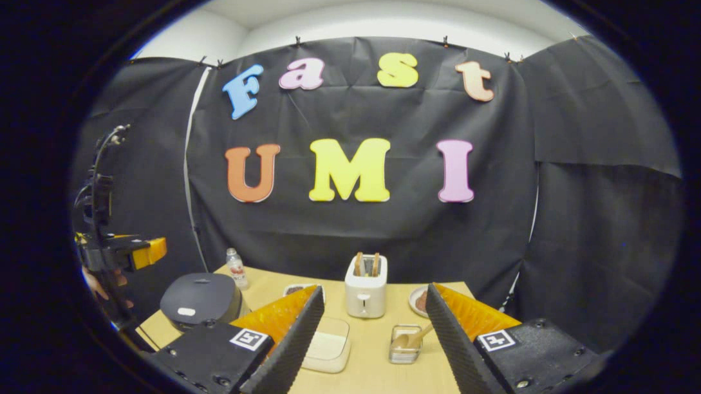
[request] would the white toaster be more than 200 mm across
Answer yes or no.
[reply] No
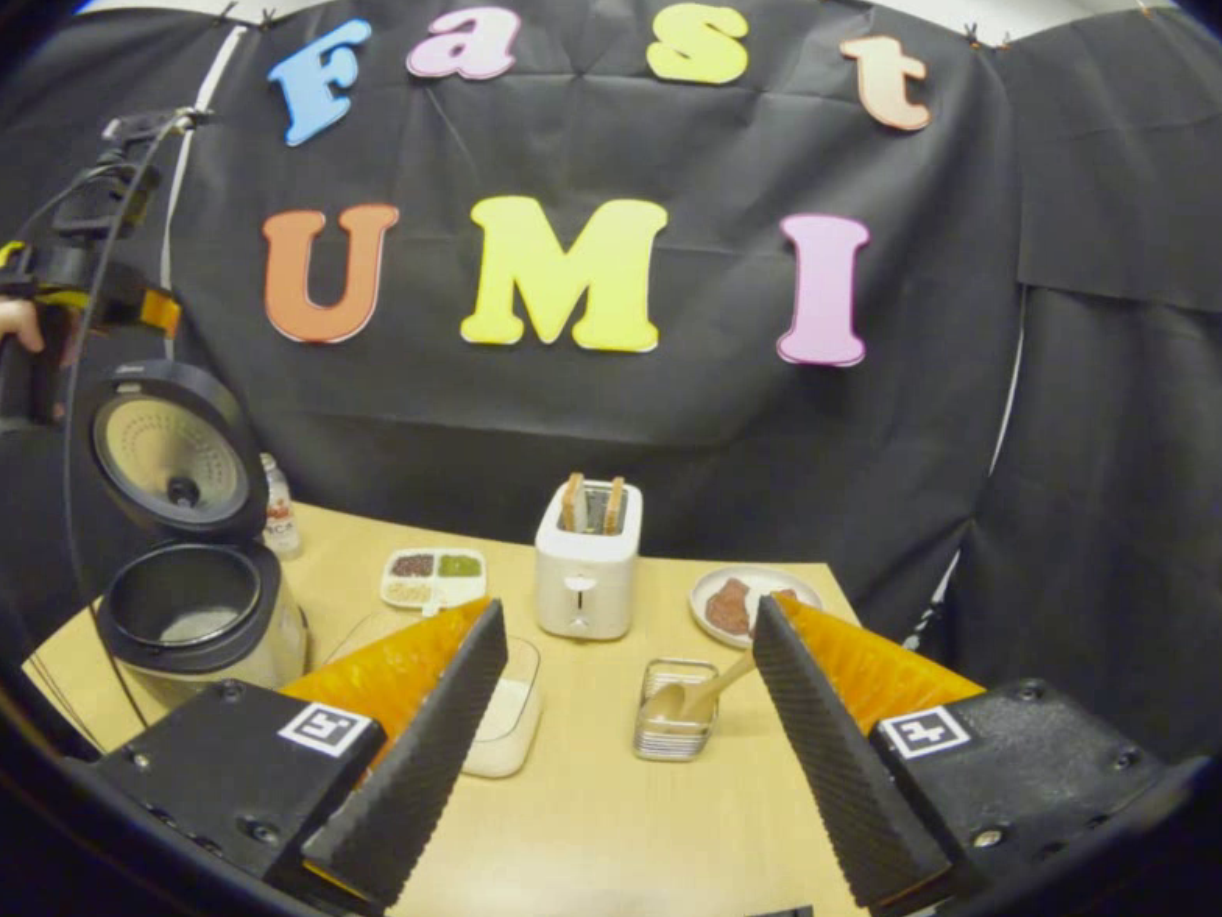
[request] would the toaster be more than 70 mm across
Answer yes or no.
[reply] Yes
